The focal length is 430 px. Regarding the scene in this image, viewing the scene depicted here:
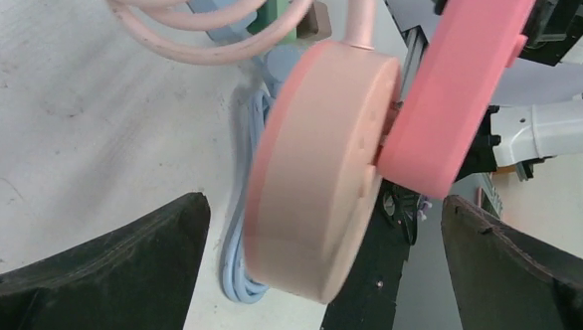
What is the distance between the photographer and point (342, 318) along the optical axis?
46.3 centimetres

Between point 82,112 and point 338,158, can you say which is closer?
point 338,158

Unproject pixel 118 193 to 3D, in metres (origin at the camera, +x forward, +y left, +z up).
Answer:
(0.294, 0.111, -0.018)

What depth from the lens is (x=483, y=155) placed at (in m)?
0.51

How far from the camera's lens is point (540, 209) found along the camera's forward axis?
102.69 inches

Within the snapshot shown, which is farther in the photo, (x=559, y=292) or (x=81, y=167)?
(x=81, y=167)

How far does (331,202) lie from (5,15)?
0.24 m

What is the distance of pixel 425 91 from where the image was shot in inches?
5.32

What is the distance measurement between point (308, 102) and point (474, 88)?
5.3cm

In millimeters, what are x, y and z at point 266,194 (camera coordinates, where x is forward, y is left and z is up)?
(128, 7, -9)

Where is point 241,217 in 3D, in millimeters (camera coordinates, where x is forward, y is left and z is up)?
(363, 40, -43)

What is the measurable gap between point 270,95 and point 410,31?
0.48 m

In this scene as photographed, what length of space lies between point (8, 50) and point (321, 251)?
0.23 meters

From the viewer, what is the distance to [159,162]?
32.1 cm

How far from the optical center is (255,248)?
0.14 metres

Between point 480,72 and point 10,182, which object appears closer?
point 480,72

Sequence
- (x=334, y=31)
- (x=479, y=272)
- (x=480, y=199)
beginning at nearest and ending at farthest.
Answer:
(x=479, y=272)
(x=334, y=31)
(x=480, y=199)

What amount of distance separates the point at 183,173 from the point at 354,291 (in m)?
0.25

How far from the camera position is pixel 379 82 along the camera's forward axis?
12.9 centimetres

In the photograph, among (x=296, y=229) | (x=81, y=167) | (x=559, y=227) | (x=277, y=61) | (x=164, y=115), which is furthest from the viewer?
(x=559, y=227)

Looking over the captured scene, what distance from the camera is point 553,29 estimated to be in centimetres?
22.3

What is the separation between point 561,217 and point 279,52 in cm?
274.8

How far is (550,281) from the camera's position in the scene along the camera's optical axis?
72mm
